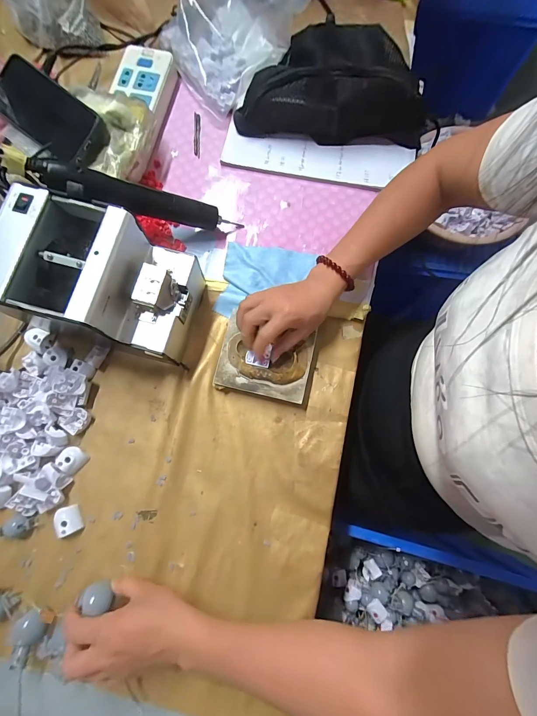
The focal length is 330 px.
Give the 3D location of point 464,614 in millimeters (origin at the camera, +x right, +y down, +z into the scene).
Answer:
(354, 464, 593)

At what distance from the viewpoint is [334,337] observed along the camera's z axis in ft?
1.523

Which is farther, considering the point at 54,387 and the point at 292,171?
the point at 292,171

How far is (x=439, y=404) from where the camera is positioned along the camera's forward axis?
28.2 cm

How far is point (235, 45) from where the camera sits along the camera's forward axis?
589mm

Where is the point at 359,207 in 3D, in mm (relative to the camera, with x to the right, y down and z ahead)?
(140, -232, 506)

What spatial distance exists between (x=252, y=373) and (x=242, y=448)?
0.100 meters

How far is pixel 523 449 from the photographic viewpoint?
0.705ft

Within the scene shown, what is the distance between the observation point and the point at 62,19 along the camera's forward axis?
23.79 inches

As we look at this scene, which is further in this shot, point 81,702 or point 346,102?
point 346,102

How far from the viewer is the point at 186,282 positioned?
407mm

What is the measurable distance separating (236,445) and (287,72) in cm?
53.4

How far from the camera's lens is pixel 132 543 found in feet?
1.310

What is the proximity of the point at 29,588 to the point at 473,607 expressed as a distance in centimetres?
70.6

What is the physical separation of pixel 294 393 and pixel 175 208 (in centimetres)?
28.7

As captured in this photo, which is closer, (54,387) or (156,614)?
(156,614)

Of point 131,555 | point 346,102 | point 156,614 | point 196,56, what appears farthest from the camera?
point 196,56

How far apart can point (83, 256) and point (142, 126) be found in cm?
22.6

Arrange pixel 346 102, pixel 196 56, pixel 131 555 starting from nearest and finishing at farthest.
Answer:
pixel 131 555 → pixel 346 102 → pixel 196 56

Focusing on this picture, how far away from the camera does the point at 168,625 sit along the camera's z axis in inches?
12.29

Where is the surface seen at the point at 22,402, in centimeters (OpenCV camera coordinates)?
(-31.6, 5.8, 42.2)

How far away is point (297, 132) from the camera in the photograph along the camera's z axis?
528mm

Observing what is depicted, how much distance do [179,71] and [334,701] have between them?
0.873m
